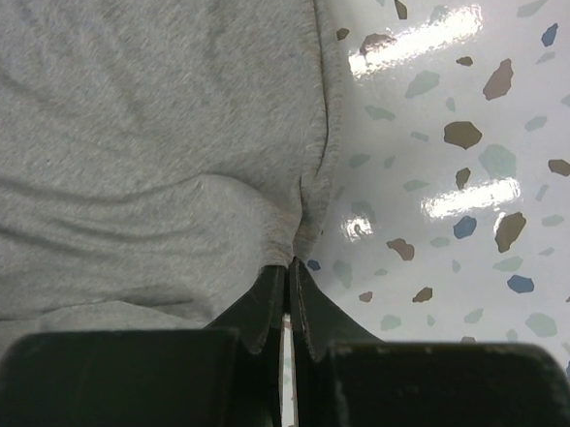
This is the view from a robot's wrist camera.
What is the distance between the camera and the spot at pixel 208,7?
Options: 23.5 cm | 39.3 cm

23.5 cm

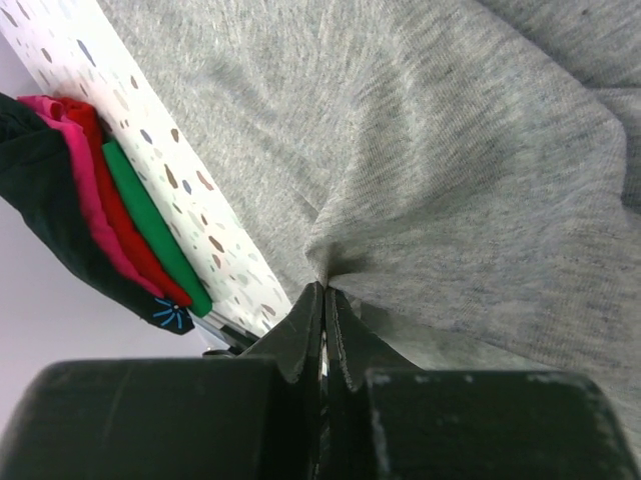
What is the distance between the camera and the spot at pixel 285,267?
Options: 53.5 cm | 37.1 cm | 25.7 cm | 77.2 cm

25.7 cm

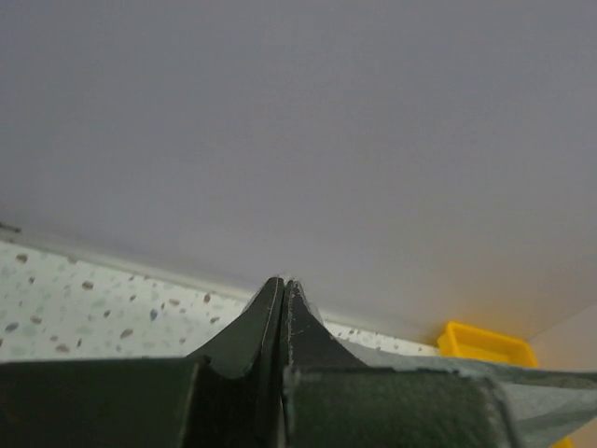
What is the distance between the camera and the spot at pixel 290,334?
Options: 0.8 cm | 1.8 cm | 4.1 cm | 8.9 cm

8.9 cm

